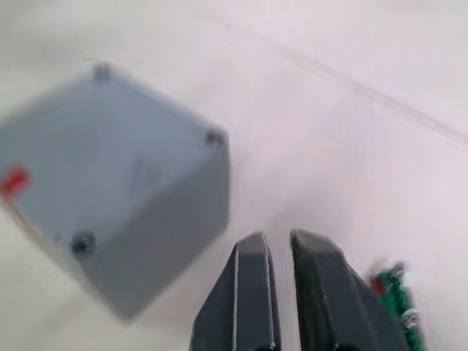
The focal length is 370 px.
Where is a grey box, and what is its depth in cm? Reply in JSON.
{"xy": [111, 175], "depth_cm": 12.6}
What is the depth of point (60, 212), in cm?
11.6
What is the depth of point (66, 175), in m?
0.125
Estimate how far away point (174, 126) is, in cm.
14.2
